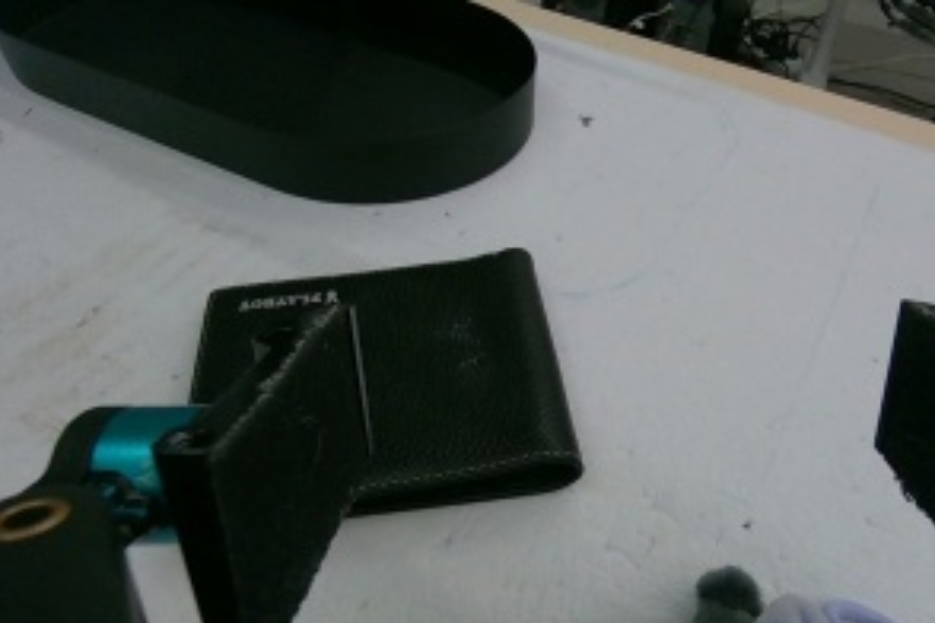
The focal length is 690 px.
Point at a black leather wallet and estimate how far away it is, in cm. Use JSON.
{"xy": [462, 389], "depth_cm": 21.1}
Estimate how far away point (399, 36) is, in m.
0.390
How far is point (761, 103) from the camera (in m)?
0.376
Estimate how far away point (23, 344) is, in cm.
23.1
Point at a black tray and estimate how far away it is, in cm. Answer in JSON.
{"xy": [357, 103], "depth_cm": 34.6}
